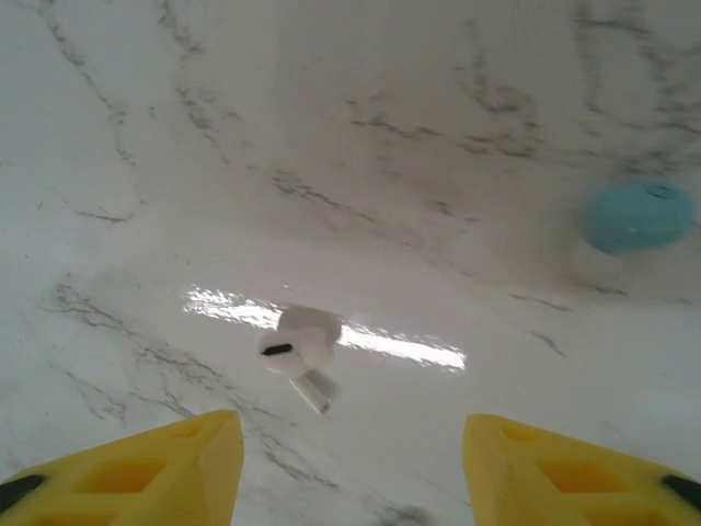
Question: Would the spot at (381, 283) be more than 8 centimeters from the camera in this shot? (Y/N)
Answer: Y.

Question: If I drew a straight line from the spot at (527, 316) to the spot at (101, 346), how long would it be? [centimeters] Answer in a sentence.
Answer: The spot at (527, 316) and the spot at (101, 346) are 14.8 centimeters apart.

Question: I need to know: is the spot at (527, 316) over 20 centimeters from the camera? (Y/N)
Answer: N.

